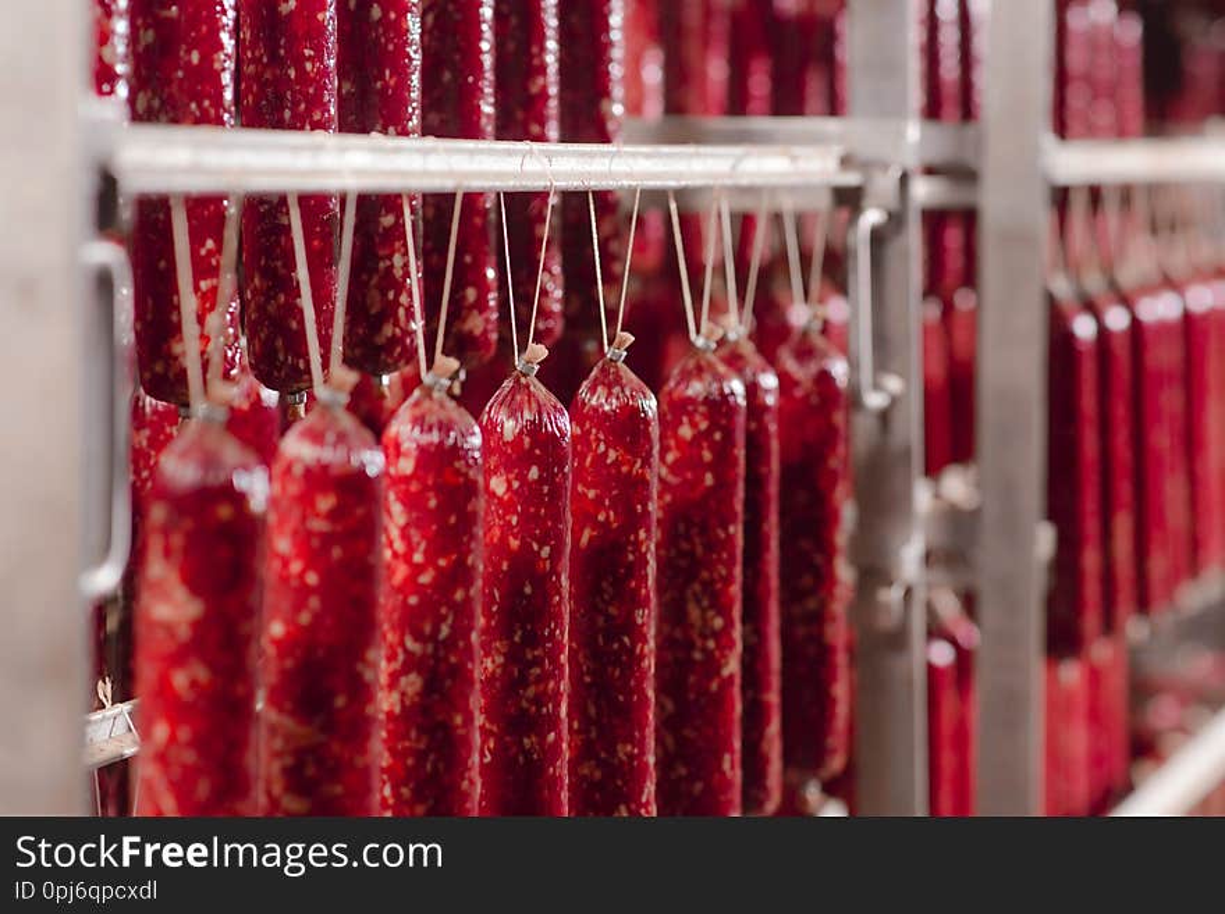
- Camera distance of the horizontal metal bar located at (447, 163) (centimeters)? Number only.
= 156
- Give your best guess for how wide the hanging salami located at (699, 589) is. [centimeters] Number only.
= 6
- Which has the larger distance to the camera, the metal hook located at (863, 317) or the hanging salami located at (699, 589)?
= metal hook
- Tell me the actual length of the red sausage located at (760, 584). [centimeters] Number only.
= 36
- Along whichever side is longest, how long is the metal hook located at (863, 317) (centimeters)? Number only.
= 17
